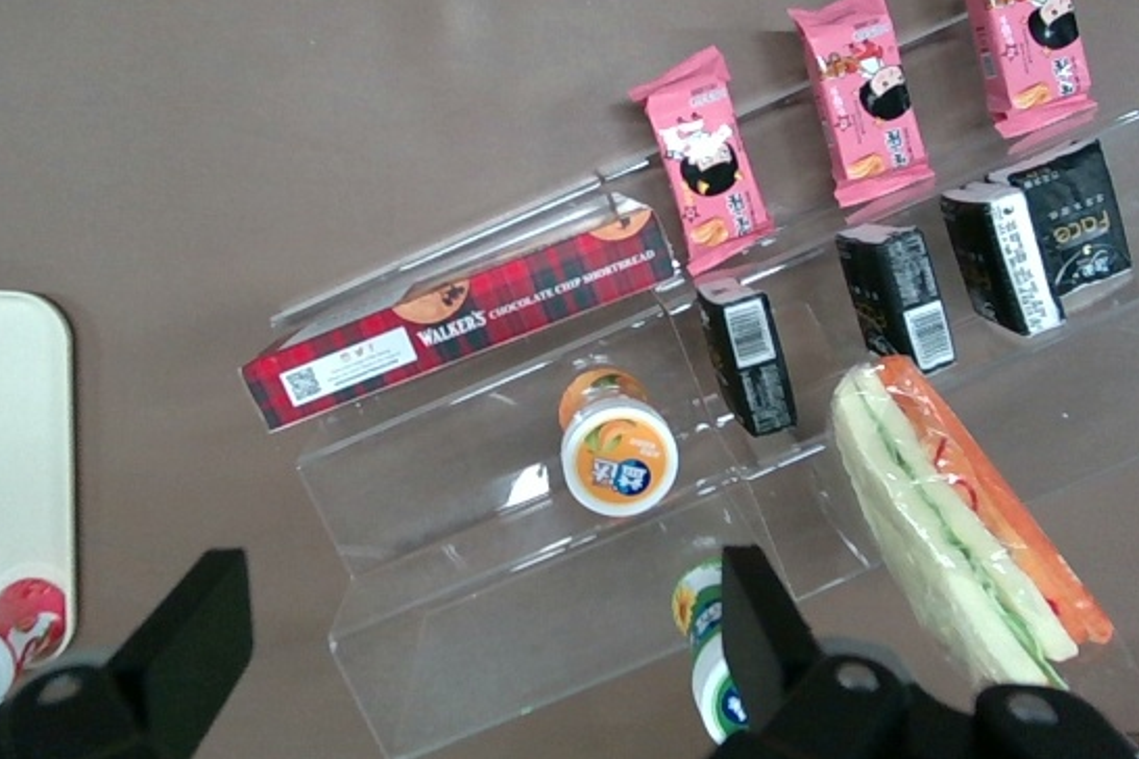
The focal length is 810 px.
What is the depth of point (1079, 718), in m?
0.087
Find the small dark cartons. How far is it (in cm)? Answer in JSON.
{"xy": [902, 297], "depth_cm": 40.1}
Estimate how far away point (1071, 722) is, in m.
0.086
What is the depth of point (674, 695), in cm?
57.9
